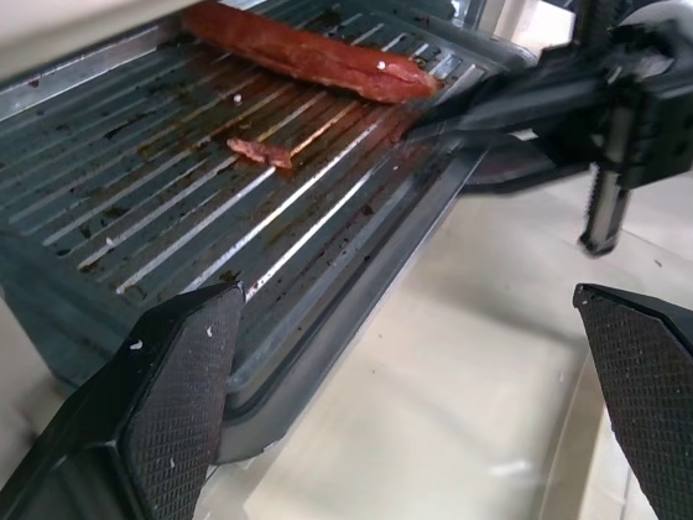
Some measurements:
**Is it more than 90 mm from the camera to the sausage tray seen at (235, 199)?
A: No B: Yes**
B

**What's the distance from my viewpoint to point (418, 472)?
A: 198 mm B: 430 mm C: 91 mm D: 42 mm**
A

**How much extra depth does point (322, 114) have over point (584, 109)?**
33 mm

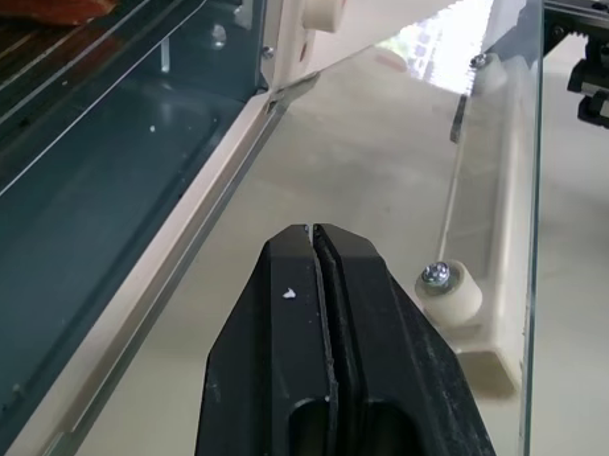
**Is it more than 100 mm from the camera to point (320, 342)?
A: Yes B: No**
B

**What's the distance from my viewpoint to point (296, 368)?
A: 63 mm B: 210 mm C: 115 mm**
A

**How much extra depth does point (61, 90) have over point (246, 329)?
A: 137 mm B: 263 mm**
A

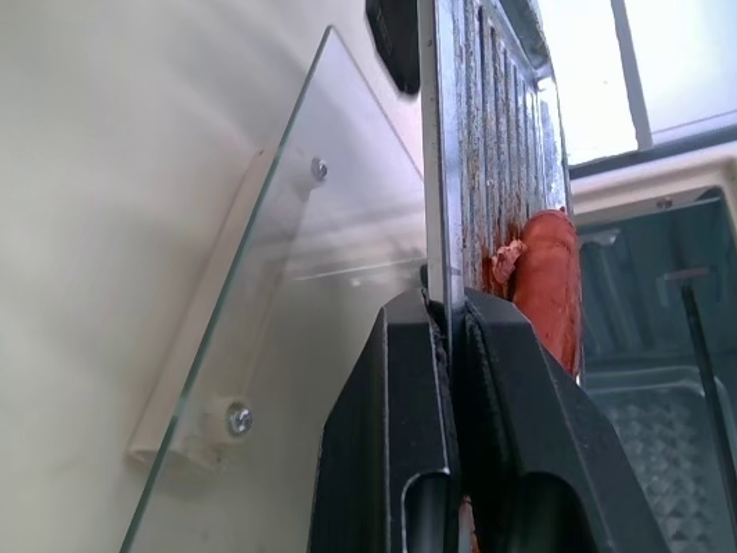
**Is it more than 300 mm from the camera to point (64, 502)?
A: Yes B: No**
B

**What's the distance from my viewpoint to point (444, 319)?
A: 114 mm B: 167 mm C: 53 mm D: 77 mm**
D

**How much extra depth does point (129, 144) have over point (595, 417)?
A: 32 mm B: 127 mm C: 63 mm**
B

